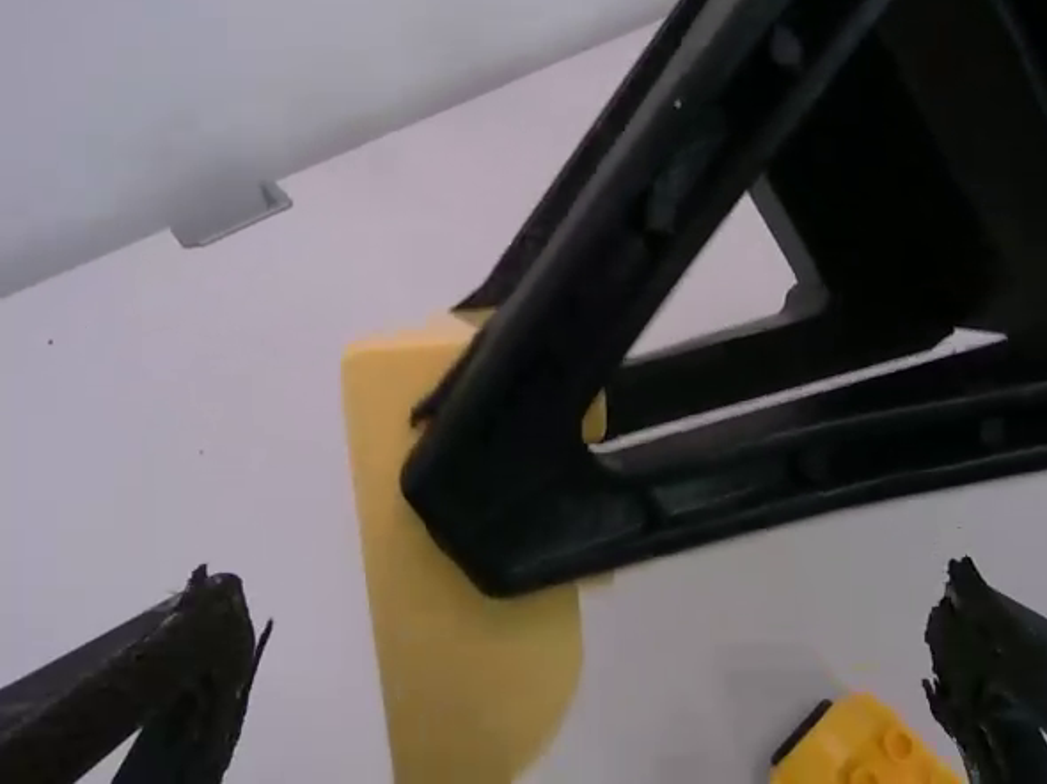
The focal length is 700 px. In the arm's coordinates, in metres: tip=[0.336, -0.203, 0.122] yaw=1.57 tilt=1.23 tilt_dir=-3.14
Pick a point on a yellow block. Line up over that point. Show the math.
Yellow block: at (480, 669)
Spot straight below the gripper: (586, 616)
Offset right in the picture: about -0.013 m
Offset up in the picture: about -0.010 m
Picture right, in the arm's axes = (cos(yaw), sin(yaw)) = (cos(1.57), sin(1.57)) = (0.001, 1.000)
Picture up, in the arm's axes = (-sin(yaw), cos(yaw)) = (-1.000, 0.001)
Move = offset right * picture right + offset up * picture up = -0.013 * (0.001, 1.000) + (-0.010) * (-1.000, 0.001) = (0.010, -0.013) m
Target = tip + move = (0.336, -0.203) + (0.010, -0.013) = (0.346, -0.216) m
Length of the move = sqrt(0.010^2 + (-0.013)^2) = 0.016 m
Lined up to begin with (within 0.02 m)? 0.016 < 0.02, so yes
